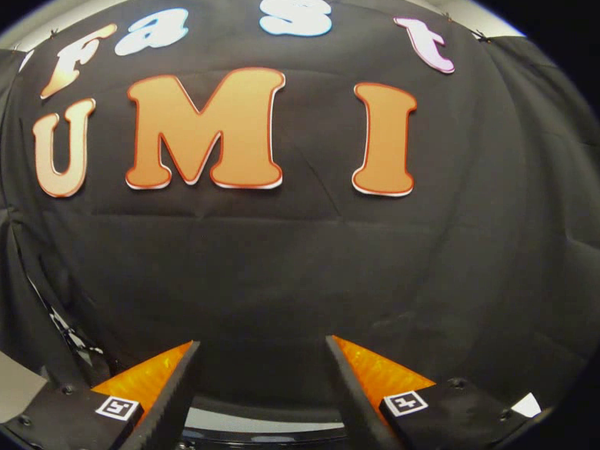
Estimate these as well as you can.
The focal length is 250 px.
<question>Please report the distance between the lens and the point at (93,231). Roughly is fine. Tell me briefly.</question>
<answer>It's roughly 54 cm from the lens.</answer>
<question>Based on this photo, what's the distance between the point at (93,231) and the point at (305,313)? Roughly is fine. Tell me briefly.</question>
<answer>Somewhere around 66 cm.</answer>
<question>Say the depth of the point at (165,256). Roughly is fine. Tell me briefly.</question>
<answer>It's 57 cm away.</answer>
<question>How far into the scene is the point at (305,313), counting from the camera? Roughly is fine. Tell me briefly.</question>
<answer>Roughly 62 cm.</answer>
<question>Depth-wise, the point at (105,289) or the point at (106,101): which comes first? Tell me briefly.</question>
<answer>It's the point at (106,101).</answer>
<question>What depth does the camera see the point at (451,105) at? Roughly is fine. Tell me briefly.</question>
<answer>Estimated at 53 cm.</answer>
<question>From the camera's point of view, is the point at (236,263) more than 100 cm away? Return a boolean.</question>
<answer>False</answer>
